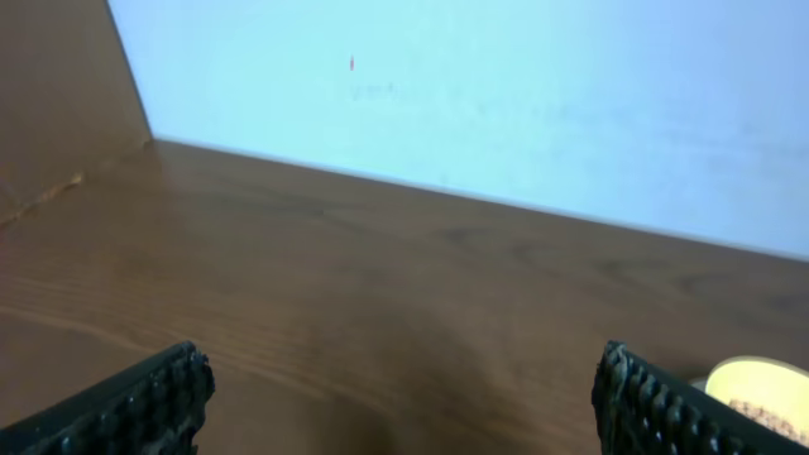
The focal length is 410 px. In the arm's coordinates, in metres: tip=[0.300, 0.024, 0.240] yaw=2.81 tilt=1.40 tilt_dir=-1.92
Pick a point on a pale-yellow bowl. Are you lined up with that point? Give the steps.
Pale-yellow bowl: pixel (762, 381)
Where the gripper would land, going straight down: below the picture
Gap right in the picture ~ 0.280 m
Gap up in the picture ~ 0.122 m
Picture right, in the arm's axes = (cos(yaw), sin(yaw)) = (cos(2.81), sin(2.81)) = (-0.946, 0.326)
Picture up, in the arm's axes = (-sin(yaw), cos(yaw)) = (-0.326, -0.946)
Move = gap right * picture right + gap up * picture up = 0.280 * (-0.946, 0.326) + 0.122 * (-0.326, -0.946) = (-0.305, -0.024) m
New position = tip + move = (0.300, 0.024) + (-0.305, -0.024) = (-0.005, 0.000) m
Distance to move = sqrt((-0.305)**2 + (-0.024)**2) = 0.306 m
Lined up (within 0.02 m)? 0.306 >= 0.02, so no
